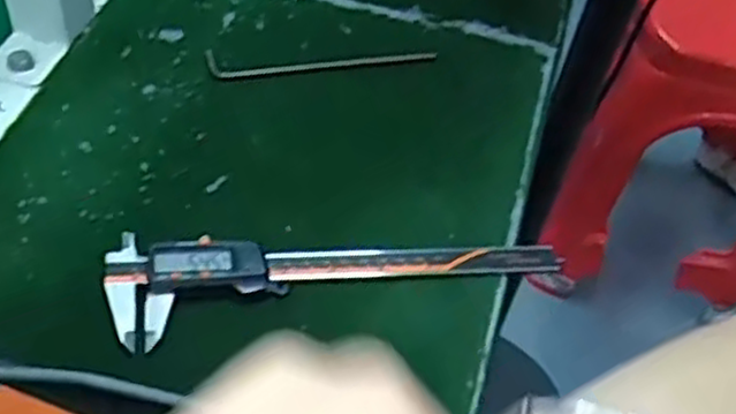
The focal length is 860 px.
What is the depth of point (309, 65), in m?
0.548
